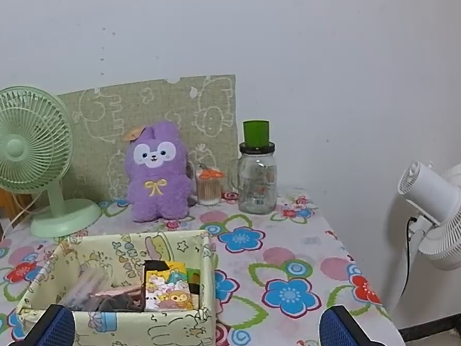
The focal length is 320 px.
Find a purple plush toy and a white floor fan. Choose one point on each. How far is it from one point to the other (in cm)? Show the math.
Purple plush toy: at (155, 171), depth ~ 64.0 cm
White floor fan: at (451, 218), depth ~ 57.0 cm
Gap in the image plane ~ 69.3 cm
Depth gap = 64.0 - 57.0 = 7.0 cm
Straight-line distance = sqrt(gap in the image plane**2 + depth gap**2) = sqrt(69.3**2 + 7.0**2) = 69.7 cm
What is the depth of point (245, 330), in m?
0.363
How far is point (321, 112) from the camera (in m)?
0.689
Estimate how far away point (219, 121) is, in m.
0.709
